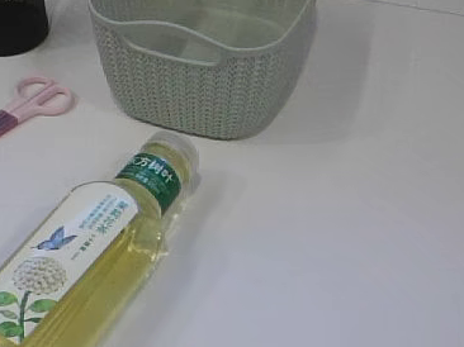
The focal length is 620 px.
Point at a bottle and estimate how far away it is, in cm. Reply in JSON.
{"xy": [76, 272], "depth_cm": 33.8}
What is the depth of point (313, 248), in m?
0.432
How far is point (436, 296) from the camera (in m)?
0.409
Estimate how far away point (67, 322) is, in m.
0.330
